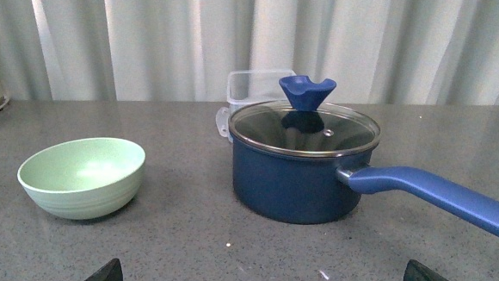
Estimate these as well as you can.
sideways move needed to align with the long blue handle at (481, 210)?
For the long blue handle at (481, 210): 16.6 cm right.
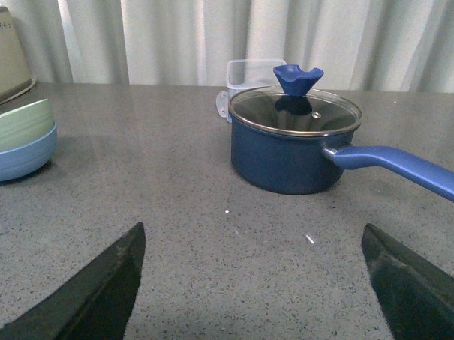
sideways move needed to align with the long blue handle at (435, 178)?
For the long blue handle at (435, 178): 16.4 cm right.
